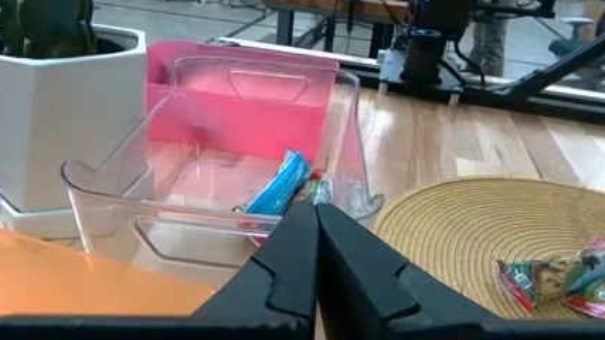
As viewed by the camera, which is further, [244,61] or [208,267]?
[244,61]

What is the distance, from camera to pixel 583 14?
13.244 ft

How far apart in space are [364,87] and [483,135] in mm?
209

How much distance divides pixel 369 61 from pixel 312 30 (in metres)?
1.755

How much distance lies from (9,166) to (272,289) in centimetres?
32.4

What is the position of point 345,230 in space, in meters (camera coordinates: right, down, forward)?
(0.008, 0.011, 0.087)

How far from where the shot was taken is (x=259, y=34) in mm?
3337

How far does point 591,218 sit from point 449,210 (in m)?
0.135

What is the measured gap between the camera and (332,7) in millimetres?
1447

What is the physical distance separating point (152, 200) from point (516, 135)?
1.549 feet

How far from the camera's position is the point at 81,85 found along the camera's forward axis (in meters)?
0.296

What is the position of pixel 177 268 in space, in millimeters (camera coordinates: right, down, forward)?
(-92, 72, 335)

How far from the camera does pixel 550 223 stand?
1.408ft

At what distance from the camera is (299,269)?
0.233 ft

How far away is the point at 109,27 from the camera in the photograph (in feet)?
1.180

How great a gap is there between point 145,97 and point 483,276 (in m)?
0.291

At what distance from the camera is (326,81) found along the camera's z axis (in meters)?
0.557

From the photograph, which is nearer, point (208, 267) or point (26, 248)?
point (26, 248)

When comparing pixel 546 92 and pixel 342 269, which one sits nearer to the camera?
pixel 342 269

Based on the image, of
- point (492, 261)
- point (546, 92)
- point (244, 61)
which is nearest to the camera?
point (492, 261)

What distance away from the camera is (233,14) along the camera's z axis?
3.903 metres

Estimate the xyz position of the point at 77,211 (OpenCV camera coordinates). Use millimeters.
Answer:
(-154, 28, 307)

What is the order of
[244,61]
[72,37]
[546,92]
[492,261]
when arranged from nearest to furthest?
1. [72,37]
2. [492,261]
3. [244,61]
4. [546,92]
